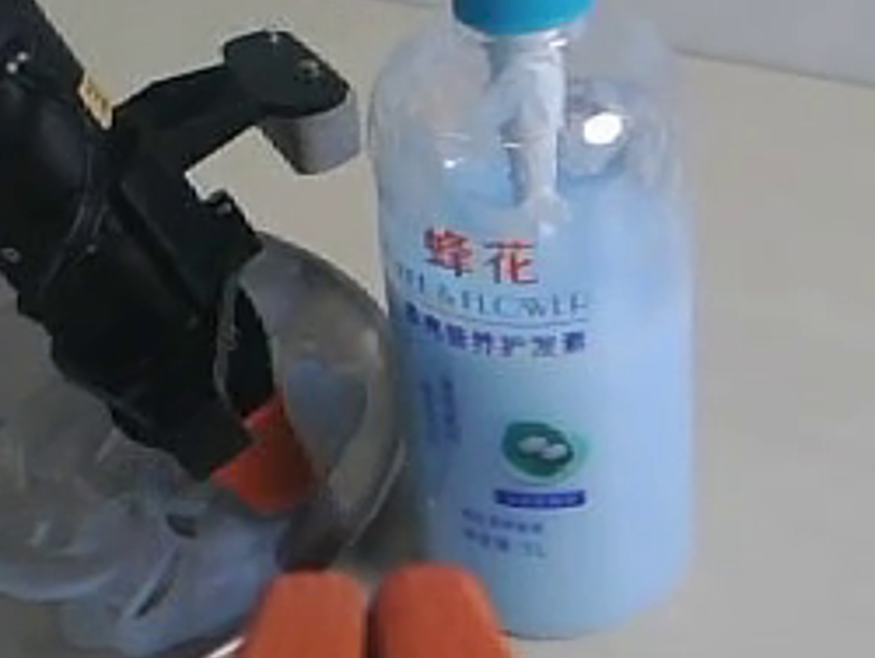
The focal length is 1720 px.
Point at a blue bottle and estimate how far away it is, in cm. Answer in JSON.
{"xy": [526, 138], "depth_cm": 43.7}
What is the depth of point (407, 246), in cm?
46.5
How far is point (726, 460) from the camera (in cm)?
57.8
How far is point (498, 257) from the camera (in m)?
0.44
